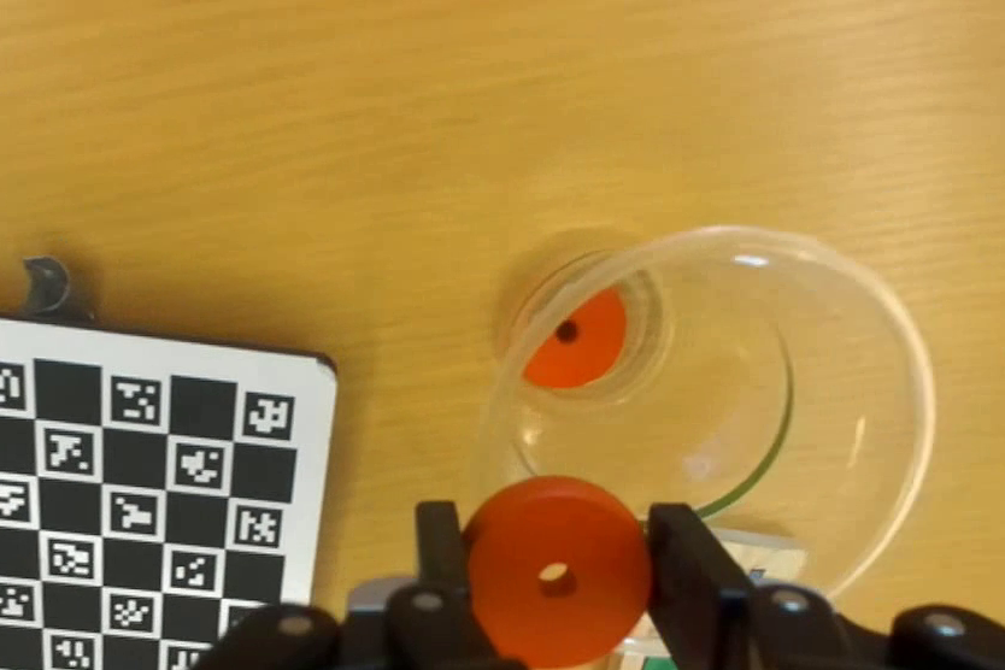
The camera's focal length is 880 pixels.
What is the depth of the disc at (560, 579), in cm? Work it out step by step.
Real size ~ 3.7 cm
Endpoints: (546, 476), (573, 666)
Size in pixels = sqrt((573 - 546)**2 + (666 - 476)**2) = 192 px
Depth = focal length * real size / size in pixels = 880 * 3.7 / 192 = 17.0 cm
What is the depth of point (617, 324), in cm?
27.2
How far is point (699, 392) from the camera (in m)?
0.293
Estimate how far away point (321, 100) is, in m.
0.256
